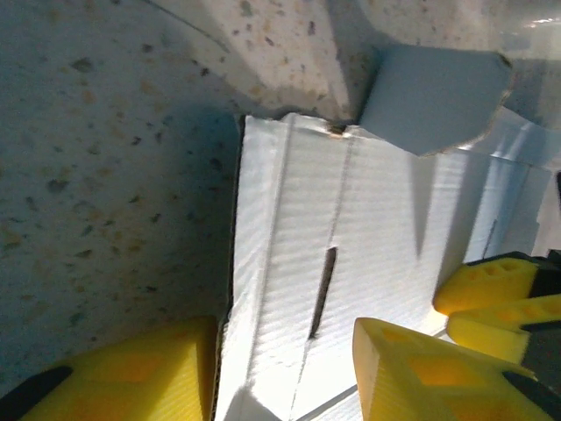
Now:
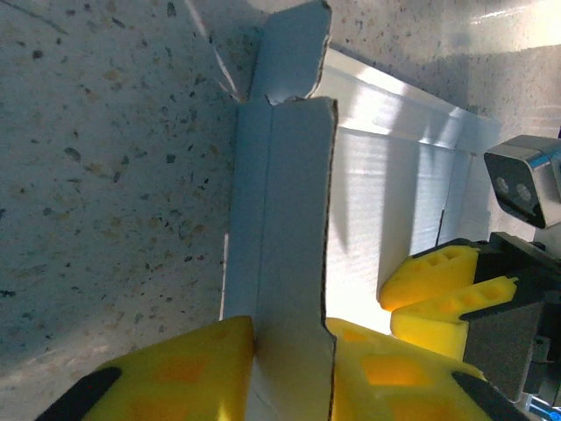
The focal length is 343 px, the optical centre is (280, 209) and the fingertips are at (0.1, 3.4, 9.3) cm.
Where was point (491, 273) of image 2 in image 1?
[550, 288]
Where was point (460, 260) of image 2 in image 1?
[518, 273]
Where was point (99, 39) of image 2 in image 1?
[254, 57]
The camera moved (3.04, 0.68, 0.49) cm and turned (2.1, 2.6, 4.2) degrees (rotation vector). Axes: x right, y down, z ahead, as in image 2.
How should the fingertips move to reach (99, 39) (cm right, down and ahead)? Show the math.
Same point in image 1: (254, 57)
Lens distortion: small
With the camera's turn undone = (254, 57) rotated by (-2.1, -2.6, -4.2) degrees = (228, 74)
Shift in x = 228 - 99 = 129 px
Pixels from centre = 228 - 280 = -52 px
Depth = (focal length · move right - pixels from centre · move ahead) / shift = (343 · 3.04 - (-52) · 0.49) / 129 = (1042.72 - (-25.48)) / 129 = 1068.2 / 129 = 8.3 cm
Right of the camera = (x - centre x) · depth / focal length = (99 - 280) · 8.3 / 343 = -4.4 cm
Down from the camera = (y - centre y) · depth / focal length = (39 - 209) · 8.3 / 343 = -4.1 cm
From the fingertips = (right, down, depth) - fingertips = (-4.4, -4.1, 8.3) - (0.1, 3.4, 9.3) = (-4.5, -7.5, -1.0) cm
Between the fingers? no
